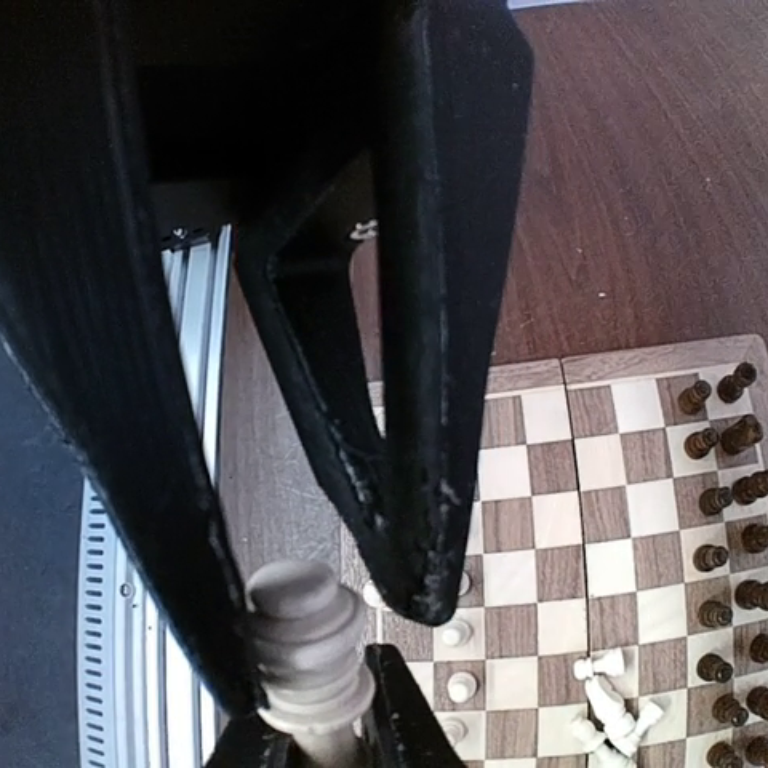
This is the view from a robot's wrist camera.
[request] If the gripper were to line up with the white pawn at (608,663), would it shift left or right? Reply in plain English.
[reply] For alignment with the white pawn at (608,663), the direction of travel is right.
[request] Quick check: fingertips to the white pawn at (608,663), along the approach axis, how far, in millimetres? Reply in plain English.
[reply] Projected onto the approach axis, the distance from the fingertips to the white pawn at (608,663) comes to 91 mm.
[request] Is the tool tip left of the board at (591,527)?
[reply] Yes.
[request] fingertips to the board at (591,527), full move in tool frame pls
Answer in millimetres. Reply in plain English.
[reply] The TCP reaches the board at (591,527) after a tool-frame translation of 148 mm to the right, 97 mm down and 154 mm forward.
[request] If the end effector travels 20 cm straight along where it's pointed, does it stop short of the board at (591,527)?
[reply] No.
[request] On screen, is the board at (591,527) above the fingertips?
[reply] Yes.
